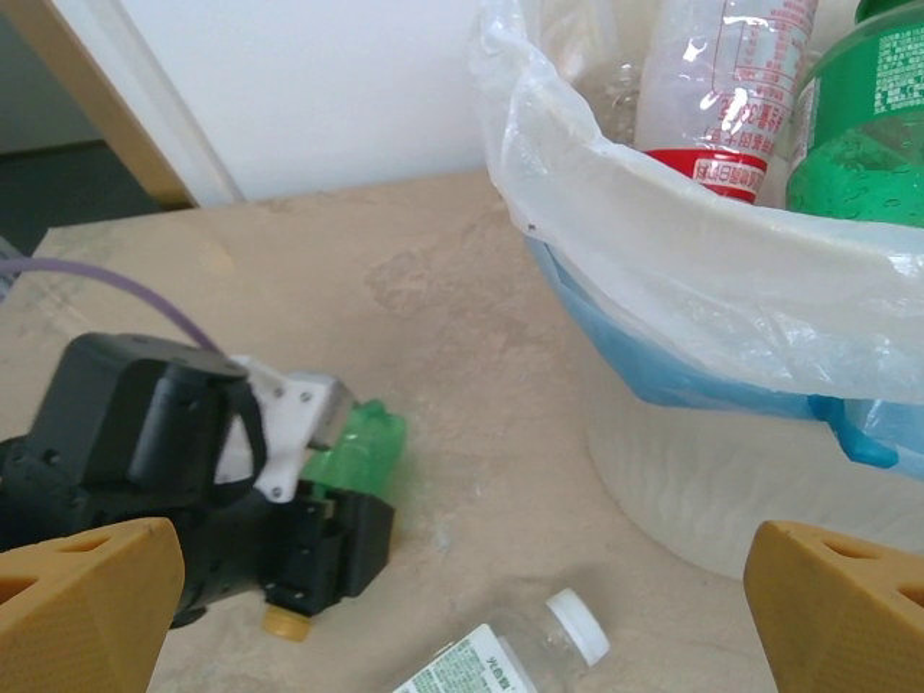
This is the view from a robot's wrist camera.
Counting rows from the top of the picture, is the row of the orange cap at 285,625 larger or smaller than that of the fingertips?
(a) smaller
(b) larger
(b)
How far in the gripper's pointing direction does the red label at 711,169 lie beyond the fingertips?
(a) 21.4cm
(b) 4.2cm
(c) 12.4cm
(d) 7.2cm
(c)
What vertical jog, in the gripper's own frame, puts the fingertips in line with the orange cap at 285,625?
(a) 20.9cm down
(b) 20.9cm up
(a)
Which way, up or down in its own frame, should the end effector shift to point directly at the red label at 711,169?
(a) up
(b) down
(a)
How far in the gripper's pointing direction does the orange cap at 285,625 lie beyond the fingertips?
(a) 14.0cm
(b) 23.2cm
(a)
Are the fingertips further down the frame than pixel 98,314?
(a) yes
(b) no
(a)
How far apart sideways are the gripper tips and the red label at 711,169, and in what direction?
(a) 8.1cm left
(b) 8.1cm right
(b)
